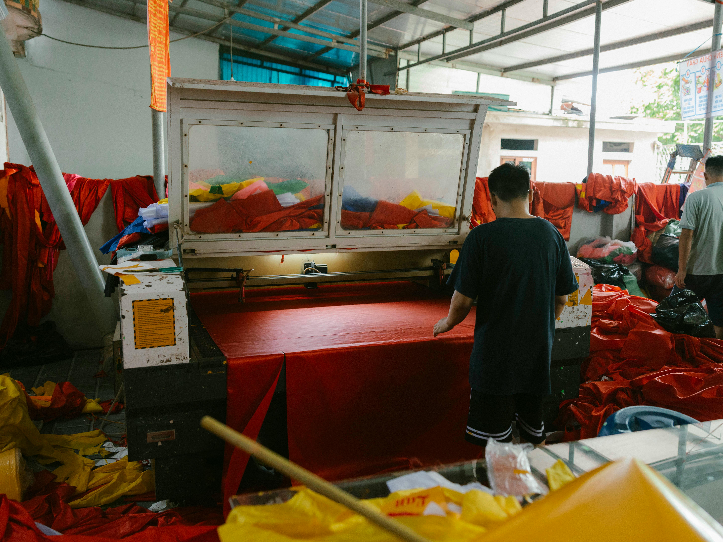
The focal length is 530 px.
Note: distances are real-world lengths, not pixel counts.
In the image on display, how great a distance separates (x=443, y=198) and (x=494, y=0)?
5.20m

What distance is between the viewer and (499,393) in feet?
7.24

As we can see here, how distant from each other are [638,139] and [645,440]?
14.9 meters

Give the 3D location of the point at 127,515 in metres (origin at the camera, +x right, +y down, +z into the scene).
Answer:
(-1.05, 1.10, 2.39)

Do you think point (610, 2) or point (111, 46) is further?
point (111, 46)

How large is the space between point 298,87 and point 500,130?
34.0 feet

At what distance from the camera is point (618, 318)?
399 centimetres

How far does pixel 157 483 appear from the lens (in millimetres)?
2263

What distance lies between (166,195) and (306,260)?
9.78 ft

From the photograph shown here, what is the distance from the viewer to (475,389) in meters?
2.28

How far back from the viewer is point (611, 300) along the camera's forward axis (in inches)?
168

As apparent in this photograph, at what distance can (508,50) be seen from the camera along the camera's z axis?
393 inches

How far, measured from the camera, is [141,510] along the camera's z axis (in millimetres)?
2590

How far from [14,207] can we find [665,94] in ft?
64.1

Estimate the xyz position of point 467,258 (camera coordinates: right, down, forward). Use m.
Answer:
(0.45, -0.05, 2.19)

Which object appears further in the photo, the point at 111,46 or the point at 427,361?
the point at 111,46

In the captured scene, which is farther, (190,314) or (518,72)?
(518,72)

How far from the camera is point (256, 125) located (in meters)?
3.00

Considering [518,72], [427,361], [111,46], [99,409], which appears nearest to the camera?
[427,361]

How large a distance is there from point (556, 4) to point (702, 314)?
5.35 metres

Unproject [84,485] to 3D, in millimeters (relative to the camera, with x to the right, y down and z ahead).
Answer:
(-1457, 1127, 2797)

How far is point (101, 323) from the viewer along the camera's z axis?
175 inches

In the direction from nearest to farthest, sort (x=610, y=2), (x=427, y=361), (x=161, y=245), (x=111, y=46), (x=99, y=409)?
(x=427, y=361) < (x=161, y=245) < (x=99, y=409) < (x=610, y=2) < (x=111, y=46)
